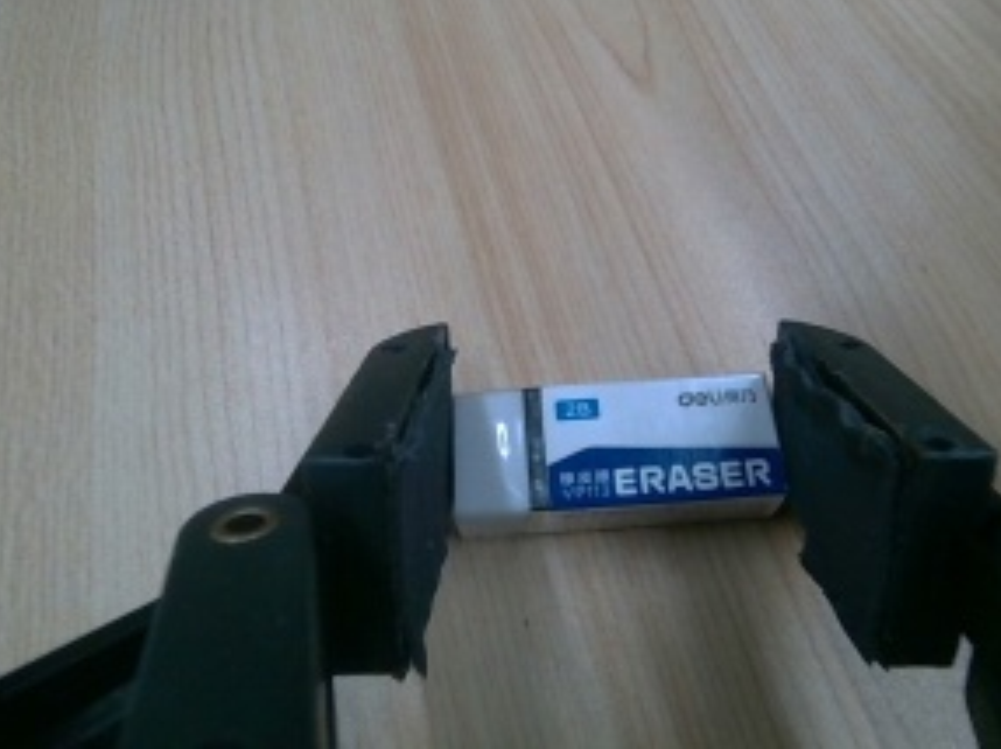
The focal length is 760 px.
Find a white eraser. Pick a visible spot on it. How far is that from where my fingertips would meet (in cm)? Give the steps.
Where the fingertips would meet: pixel (612, 372), depth ≈ 11.2 cm
White eraser: pixel (621, 453), depth ≈ 9.9 cm
Forward = object depth − fingertip depth = 9.9 − 11.2 = -1.3 cm
Right of the fingertips ≈ 0.0 cm
Down from the fingertips ≈ 1.0 cm
Total distance = √(forward² + right² + down²) = √((-1.3)² + 0.0² + 1.0²) = 1.6 cm
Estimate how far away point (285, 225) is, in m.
0.13
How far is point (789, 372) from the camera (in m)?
0.09
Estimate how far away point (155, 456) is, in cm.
10.9
